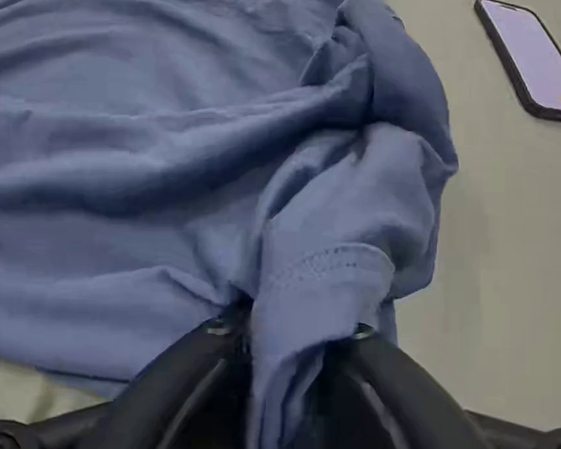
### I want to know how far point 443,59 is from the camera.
0.242 m.

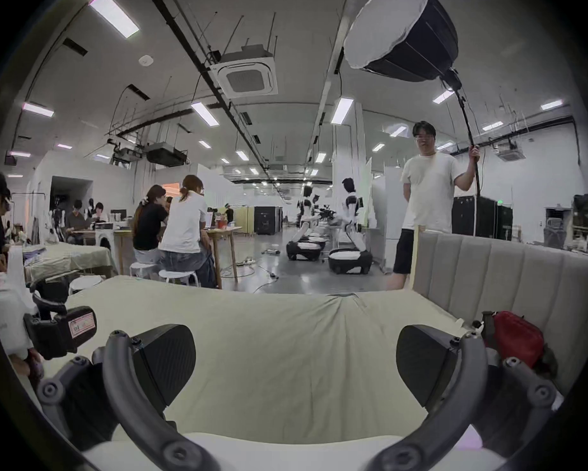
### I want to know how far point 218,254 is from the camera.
1.721 m.

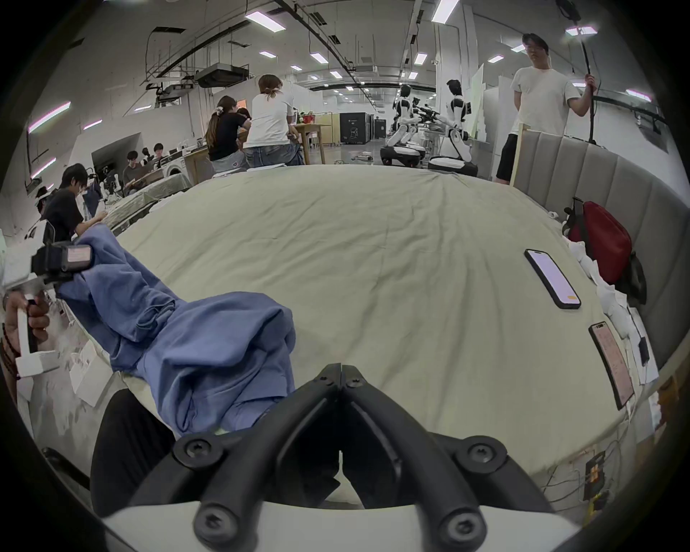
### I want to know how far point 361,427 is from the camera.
0.063 m.

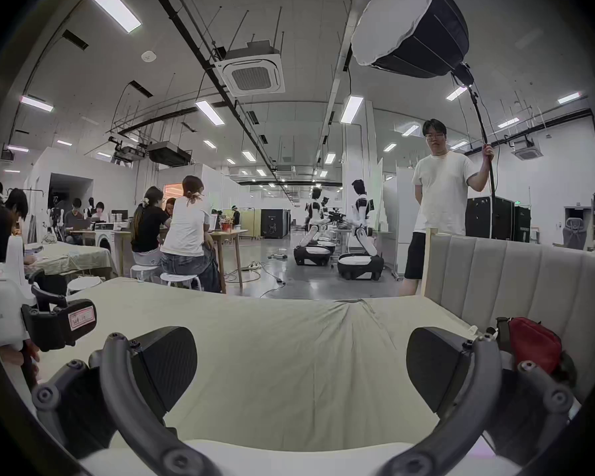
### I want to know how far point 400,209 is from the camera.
2.604 m.

